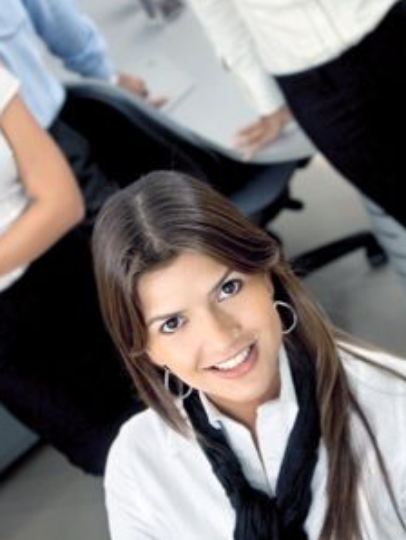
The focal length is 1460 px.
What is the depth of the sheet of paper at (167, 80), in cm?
313.7
